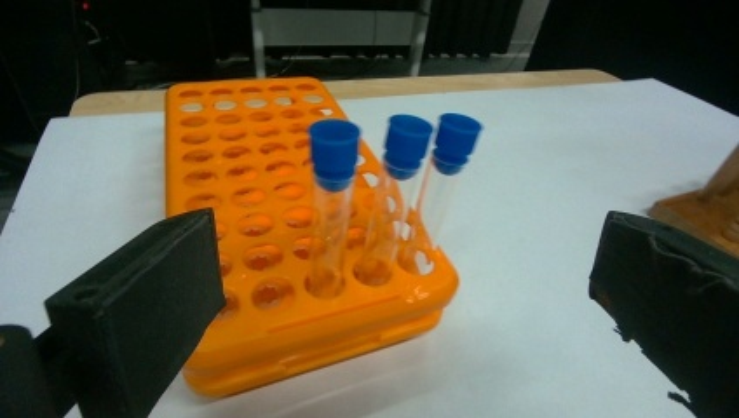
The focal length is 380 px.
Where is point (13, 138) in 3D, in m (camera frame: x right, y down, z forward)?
(-1.049, -0.210, 1.106)

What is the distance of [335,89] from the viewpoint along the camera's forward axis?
0.481 m

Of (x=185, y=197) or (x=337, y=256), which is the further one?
(x=185, y=197)

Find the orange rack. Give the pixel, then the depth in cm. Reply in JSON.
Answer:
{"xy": [262, 175], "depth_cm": 22.2}

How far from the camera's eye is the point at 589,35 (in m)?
1.232

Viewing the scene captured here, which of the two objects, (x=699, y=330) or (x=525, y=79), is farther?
(x=525, y=79)

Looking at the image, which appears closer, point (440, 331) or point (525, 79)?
point (440, 331)

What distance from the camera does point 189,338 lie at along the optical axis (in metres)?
0.074

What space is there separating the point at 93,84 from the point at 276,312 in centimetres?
142.9

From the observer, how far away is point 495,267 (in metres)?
0.252

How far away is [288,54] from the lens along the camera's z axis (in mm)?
2068

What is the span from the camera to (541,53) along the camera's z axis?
1.440 meters

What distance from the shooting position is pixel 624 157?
0.392m

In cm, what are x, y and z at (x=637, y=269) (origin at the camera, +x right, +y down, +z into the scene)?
(5.1, 1.1, 7.2)

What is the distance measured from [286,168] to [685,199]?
0.330m

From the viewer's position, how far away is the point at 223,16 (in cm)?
183.6

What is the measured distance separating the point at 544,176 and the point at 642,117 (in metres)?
0.250

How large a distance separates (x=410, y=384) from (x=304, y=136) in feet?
0.550
